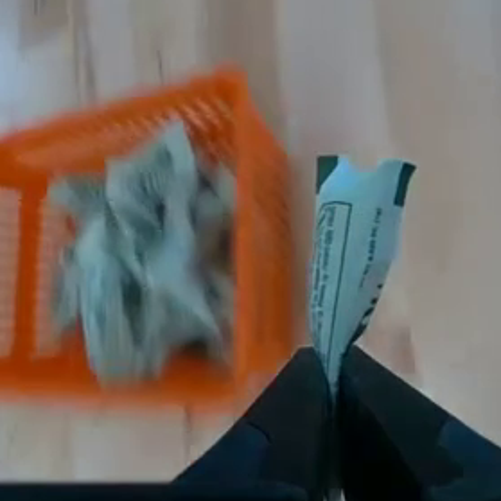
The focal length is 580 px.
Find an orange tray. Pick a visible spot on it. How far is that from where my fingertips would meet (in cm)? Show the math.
Where the fingertips would meet: pixel (334, 373), depth ≈ 11.0 cm
Orange tray: pixel (15, 361), depth ≈ 26.7 cm
Forward = object depth − fingertip depth = 26.7 − 11.0 = 15.7 cm
Right of the fingertips ≈ -13.2 cm
Down from the fingertips ≈ 2.2 cm
Distance = √(forward² + right² + down²) = √(15.7² + (-13.2)² + 2.2²) = 20.6 cm
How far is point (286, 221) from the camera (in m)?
0.238
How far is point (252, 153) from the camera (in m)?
0.202
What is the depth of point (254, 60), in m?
0.261
